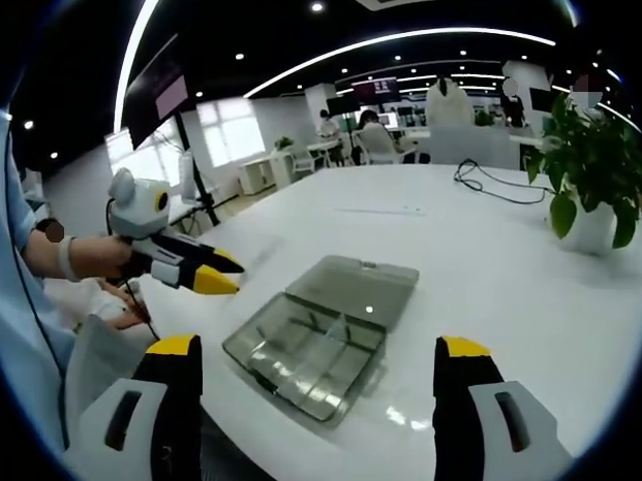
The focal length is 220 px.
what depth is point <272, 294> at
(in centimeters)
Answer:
37.2 centimeters
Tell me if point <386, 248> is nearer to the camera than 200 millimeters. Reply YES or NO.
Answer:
NO
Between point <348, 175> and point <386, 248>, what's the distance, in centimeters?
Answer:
69.6 centimeters
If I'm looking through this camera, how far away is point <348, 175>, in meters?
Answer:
1.028 meters
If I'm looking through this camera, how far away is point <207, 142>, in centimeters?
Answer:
410.3 centimeters
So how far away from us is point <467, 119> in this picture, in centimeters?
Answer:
154.9 centimeters
